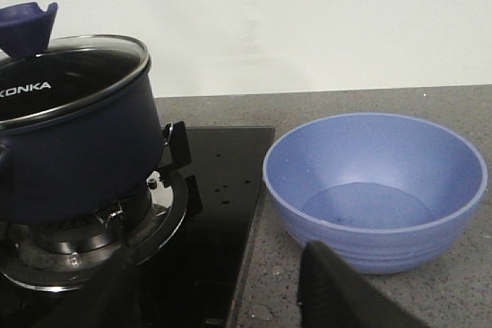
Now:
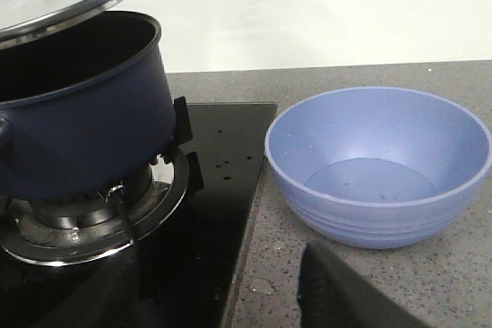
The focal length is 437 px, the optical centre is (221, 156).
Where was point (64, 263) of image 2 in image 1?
[63, 289]
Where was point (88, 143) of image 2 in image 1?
[88, 169]
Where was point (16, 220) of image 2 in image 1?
[16, 245]
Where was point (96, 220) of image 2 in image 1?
[95, 244]
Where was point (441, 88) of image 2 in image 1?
[436, 113]
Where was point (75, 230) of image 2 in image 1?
[75, 255]
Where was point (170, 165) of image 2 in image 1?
[169, 189]
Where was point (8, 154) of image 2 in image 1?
[10, 180]
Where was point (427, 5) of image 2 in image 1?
[421, 33]
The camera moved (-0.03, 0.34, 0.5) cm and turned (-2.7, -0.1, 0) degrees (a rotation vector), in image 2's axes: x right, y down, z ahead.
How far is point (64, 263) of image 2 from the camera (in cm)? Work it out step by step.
Same point in image 1: (63, 289)
Lens distortion: small
Corrected for the turn = (63, 289) rotated by (2.7, 0.1, 0) degrees = (66, 267)
Parallax in y = 267 − 263 = 4 px, too small to triangulate
Depth ≈ 34.2 cm
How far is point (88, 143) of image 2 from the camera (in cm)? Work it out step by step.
Same point in image 1: (88, 169)
Lens distortion: small
Corrected for the turn = (88, 169) rotated by (2.7, 0.1, 0) degrees = (89, 148)
Parallax in y = 148 − 143 = 5 px, too small to triangulate
Depth ≈ 29.4 cm
